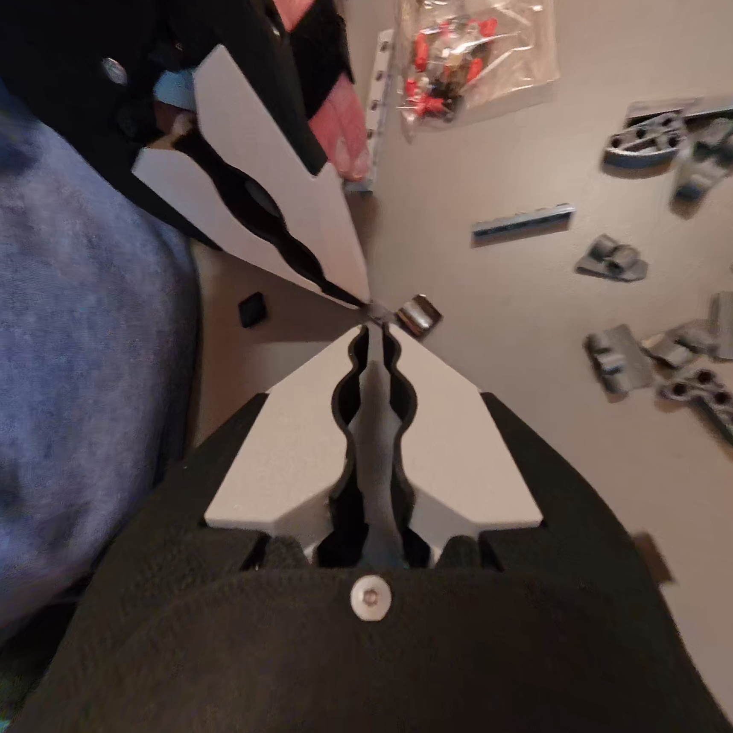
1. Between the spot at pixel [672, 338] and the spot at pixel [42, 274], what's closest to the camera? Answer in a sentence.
That would be the spot at pixel [672, 338].
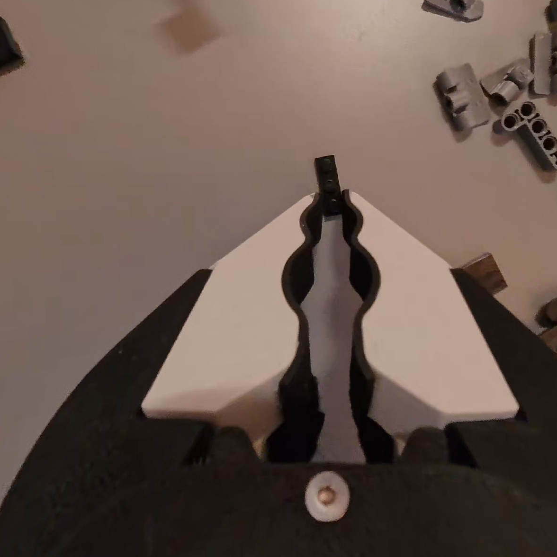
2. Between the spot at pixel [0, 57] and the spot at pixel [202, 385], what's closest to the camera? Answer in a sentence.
That would be the spot at pixel [202, 385].
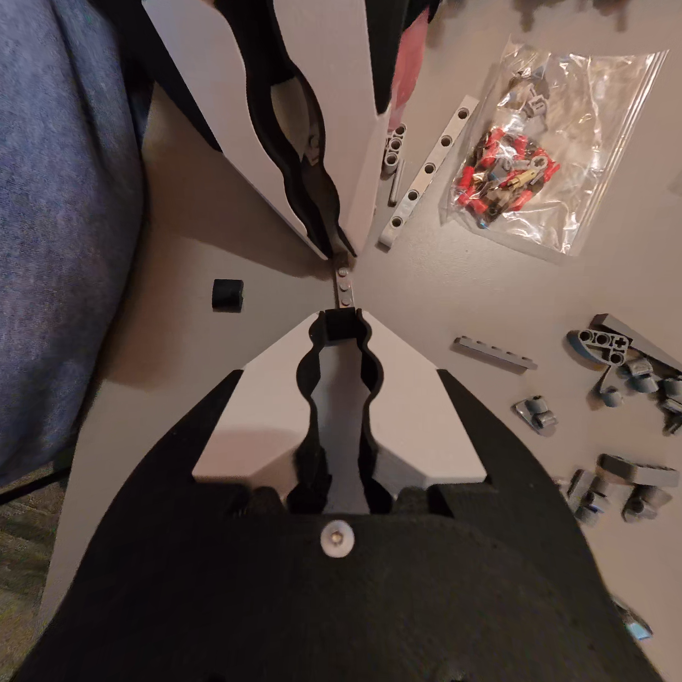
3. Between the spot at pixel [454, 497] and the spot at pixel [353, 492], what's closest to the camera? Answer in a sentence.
That would be the spot at pixel [454, 497].
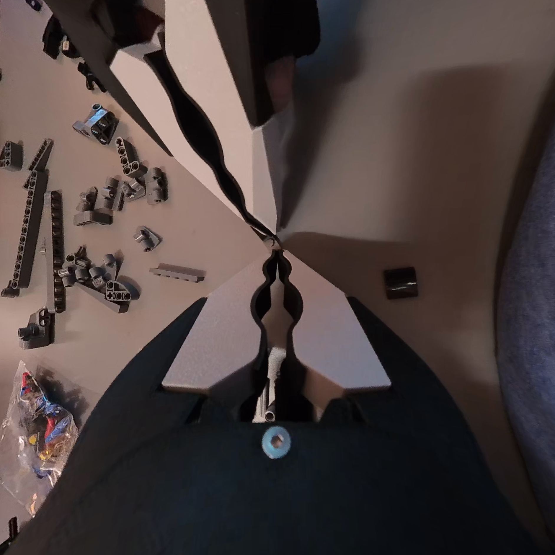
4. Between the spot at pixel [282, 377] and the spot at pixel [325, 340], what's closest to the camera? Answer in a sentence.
That would be the spot at pixel [325, 340].
